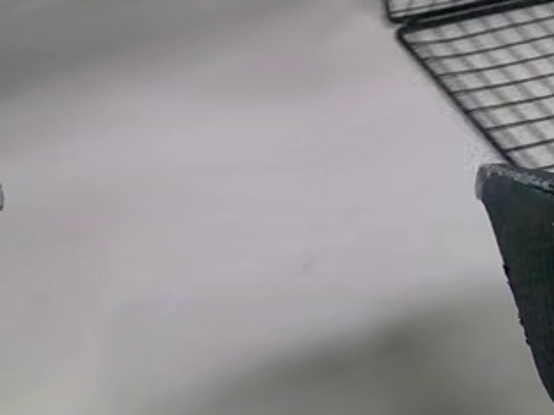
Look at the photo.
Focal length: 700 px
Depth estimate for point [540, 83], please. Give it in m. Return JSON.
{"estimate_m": 0.305}
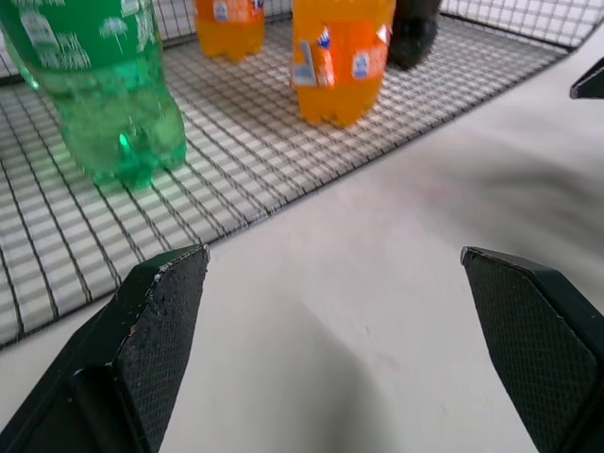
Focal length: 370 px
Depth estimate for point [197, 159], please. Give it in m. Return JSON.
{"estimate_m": 0.222}
